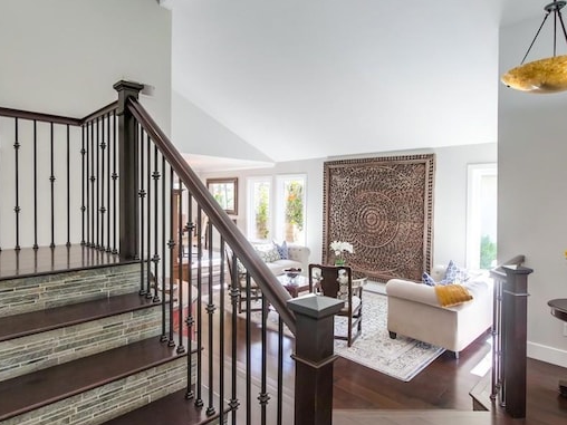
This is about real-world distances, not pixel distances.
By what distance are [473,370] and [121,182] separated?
3758 millimetres

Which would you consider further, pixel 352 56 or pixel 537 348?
pixel 352 56

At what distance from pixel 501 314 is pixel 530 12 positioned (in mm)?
2583

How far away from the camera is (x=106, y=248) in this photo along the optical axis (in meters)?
2.60

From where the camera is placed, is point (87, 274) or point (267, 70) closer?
point (87, 274)

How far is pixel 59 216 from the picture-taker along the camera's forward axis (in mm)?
3037

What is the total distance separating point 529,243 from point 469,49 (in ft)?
6.59

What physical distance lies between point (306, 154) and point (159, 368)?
6127mm

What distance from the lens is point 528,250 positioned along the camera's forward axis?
3.15 meters

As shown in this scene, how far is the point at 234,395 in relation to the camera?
1443mm

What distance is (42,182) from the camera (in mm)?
2954

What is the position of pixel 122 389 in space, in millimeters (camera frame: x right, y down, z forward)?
(-682, 751, 1485)

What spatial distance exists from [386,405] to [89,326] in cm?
247

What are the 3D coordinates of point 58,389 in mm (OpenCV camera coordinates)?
(-866, 684, 1357)

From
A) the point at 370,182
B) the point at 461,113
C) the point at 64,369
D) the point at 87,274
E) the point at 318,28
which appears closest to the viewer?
the point at 64,369

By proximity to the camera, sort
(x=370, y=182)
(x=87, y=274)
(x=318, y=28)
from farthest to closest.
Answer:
1. (x=370, y=182)
2. (x=318, y=28)
3. (x=87, y=274)

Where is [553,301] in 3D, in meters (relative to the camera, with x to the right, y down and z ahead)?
(2.03, 0.67, 2.58)

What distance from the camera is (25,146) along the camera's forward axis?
287cm

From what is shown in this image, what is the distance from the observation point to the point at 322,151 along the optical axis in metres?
6.94

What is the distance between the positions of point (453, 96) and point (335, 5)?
6.21ft

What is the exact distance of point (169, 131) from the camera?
11.7ft

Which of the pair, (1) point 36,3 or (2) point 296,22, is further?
(2) point 296,22

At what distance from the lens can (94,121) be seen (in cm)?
252
